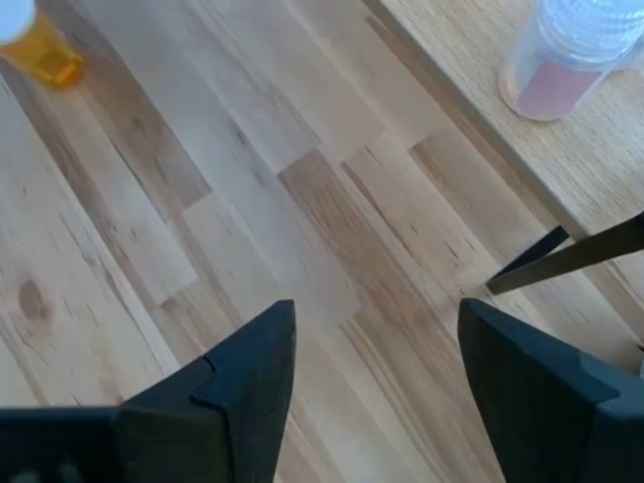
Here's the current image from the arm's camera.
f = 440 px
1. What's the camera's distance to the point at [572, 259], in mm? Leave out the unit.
174
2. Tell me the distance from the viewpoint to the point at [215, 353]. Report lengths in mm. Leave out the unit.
76
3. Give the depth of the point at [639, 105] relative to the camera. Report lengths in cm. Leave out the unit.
16.8
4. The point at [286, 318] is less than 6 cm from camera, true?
no
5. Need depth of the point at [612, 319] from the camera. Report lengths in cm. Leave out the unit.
29.2
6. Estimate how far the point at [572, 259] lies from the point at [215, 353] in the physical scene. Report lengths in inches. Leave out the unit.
6.2
